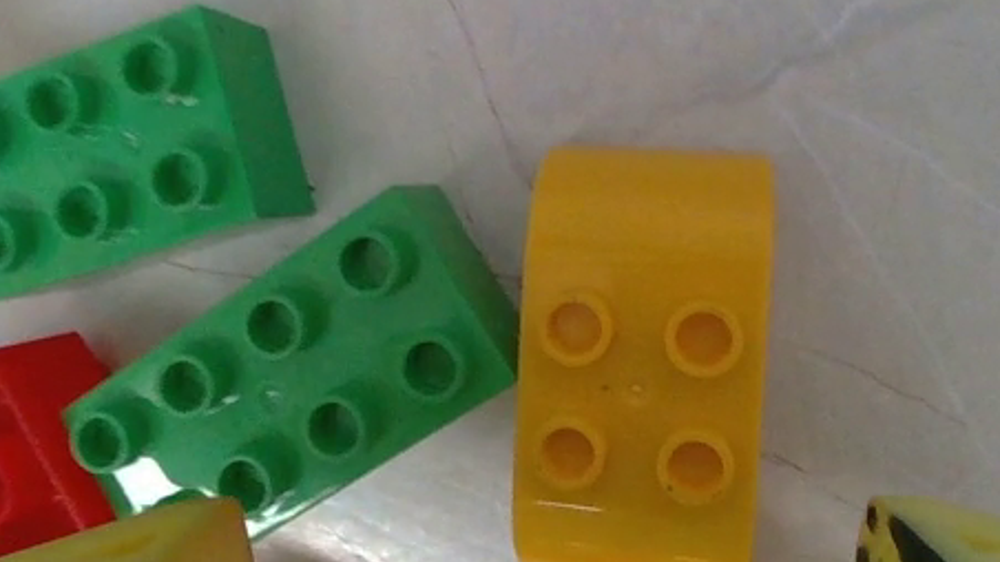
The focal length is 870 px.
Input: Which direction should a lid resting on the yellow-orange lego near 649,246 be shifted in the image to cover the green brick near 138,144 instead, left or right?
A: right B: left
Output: B
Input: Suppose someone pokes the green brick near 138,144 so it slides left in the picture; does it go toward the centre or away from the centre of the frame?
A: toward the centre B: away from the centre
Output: B
